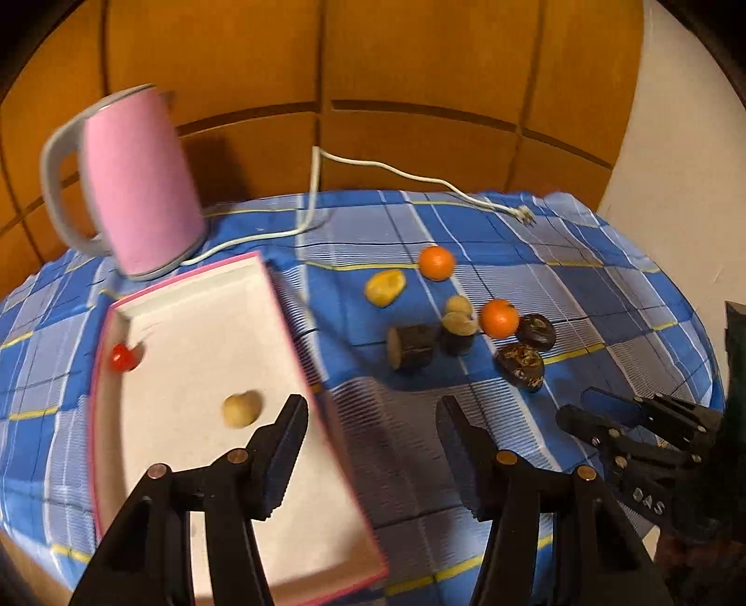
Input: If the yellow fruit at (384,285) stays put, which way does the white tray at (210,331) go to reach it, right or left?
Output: Right
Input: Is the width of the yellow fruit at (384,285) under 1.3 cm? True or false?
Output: False
